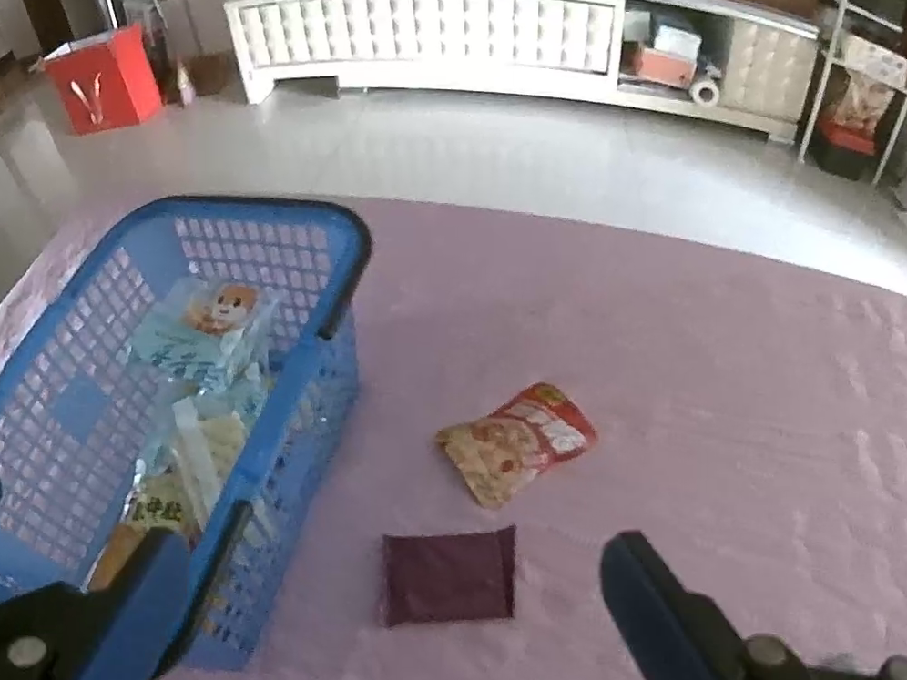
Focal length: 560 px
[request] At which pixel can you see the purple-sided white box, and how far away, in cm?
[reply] There isn't a purple-sided white box in this view.
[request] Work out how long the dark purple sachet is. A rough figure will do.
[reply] Roughly 7 cm at its longest.
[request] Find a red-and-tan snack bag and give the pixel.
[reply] (516,439)
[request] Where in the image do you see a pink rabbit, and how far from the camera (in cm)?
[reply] No pink rabbit in view, so I can't say.
